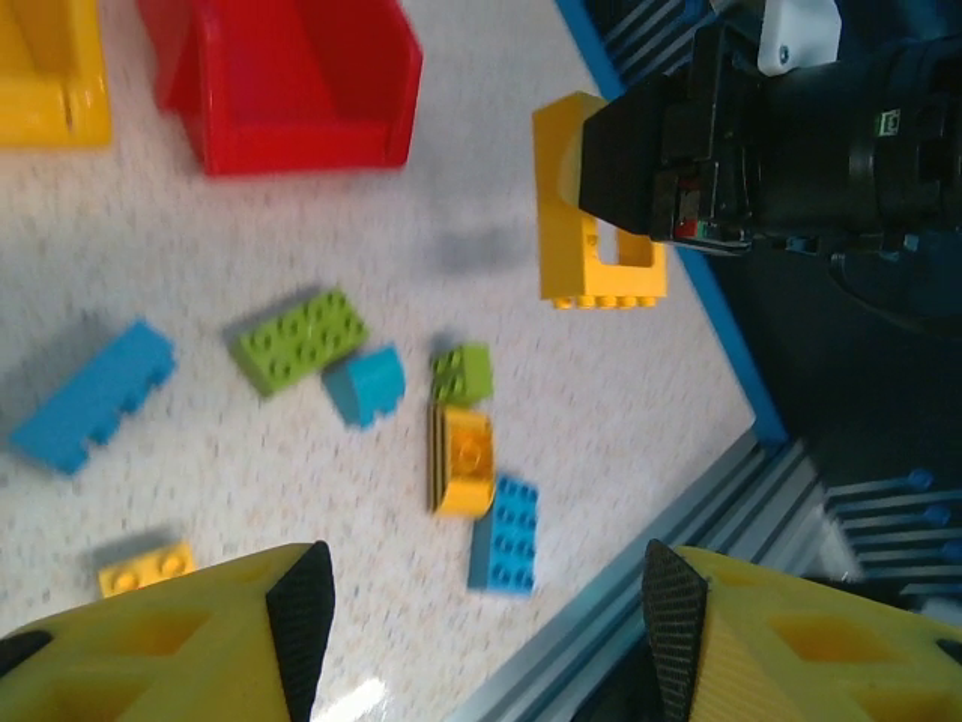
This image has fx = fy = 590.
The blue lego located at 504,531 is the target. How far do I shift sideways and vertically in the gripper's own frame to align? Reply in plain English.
It's 0.8 cm to the right and 16.1 cm down in the gripper's frame.
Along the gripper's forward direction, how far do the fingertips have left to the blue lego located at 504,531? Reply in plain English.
That'd be 18.1 cm.
